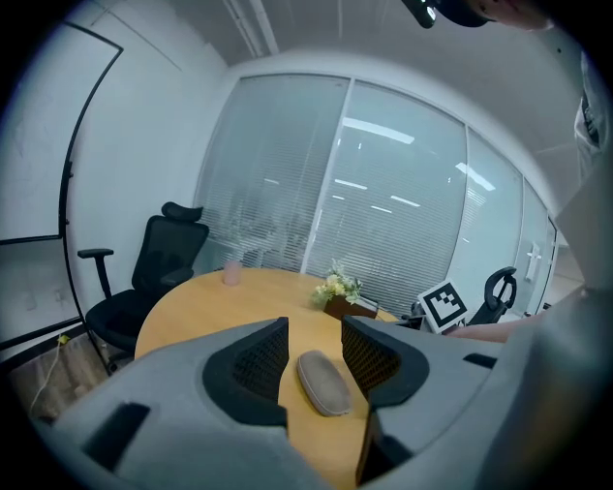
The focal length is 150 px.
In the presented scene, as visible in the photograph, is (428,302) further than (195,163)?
No

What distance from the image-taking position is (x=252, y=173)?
0.97 meters

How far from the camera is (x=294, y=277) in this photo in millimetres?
871

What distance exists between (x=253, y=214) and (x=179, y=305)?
0.76 m

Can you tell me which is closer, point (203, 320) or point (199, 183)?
point (203, 320)

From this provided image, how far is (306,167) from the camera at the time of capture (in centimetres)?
91.8

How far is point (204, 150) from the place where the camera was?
0.99 meters

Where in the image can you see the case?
[322,383]

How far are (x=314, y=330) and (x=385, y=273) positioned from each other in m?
0.70

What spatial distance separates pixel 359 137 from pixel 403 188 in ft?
1.51

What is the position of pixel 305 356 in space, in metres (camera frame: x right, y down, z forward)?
(-0.003, 0.259, 0.291)

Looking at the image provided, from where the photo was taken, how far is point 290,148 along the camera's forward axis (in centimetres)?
91.7

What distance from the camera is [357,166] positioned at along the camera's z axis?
34.01 inches

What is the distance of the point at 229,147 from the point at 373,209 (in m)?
1.18

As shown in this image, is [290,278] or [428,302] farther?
[290,278]

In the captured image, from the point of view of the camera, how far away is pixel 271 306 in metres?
0.52

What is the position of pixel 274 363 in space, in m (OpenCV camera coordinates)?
(-0.023, 0.086, 0.088)

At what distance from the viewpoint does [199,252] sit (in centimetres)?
109.5
